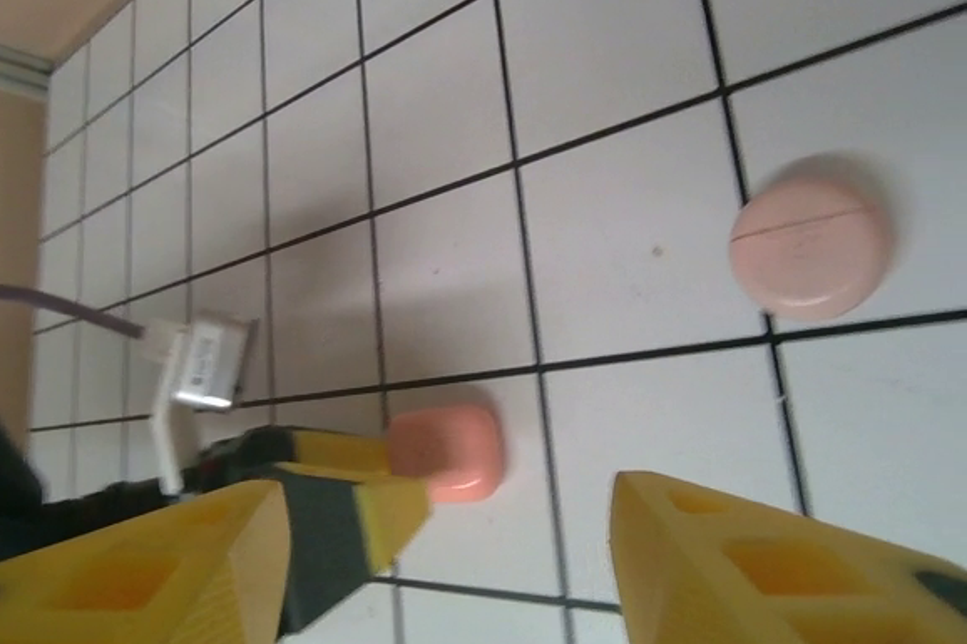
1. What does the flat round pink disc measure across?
0.049 m
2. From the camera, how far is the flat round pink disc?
0.220 m
